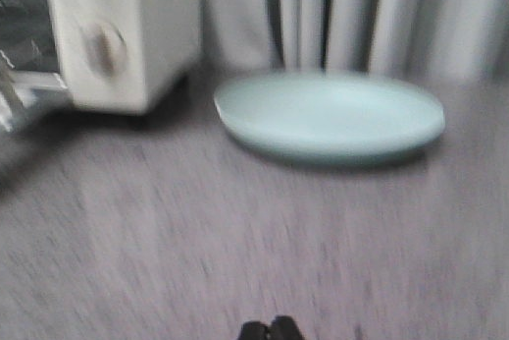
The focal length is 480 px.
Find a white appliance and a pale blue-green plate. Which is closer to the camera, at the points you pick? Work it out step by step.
White appliance: pixel (35, 57), depth ≈ 39.9 cm
Pale blue-green plate: pixel (303, 117), depth ≈ 46.6 cm
Depths: 39.9 < 46.6
Answer: white appliance
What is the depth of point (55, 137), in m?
0.404
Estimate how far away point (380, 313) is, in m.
0.237
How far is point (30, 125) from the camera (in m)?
0.422
